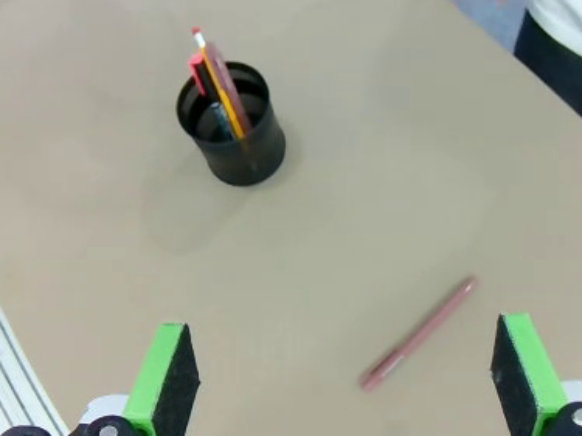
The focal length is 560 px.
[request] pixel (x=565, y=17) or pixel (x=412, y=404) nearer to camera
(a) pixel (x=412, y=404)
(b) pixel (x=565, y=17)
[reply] a
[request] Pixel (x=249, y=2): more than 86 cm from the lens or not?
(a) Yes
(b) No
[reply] b
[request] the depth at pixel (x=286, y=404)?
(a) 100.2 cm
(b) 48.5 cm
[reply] b
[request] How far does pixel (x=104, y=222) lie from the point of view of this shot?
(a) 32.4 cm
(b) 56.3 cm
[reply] b
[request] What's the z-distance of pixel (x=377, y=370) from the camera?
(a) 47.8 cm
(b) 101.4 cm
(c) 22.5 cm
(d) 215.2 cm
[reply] a
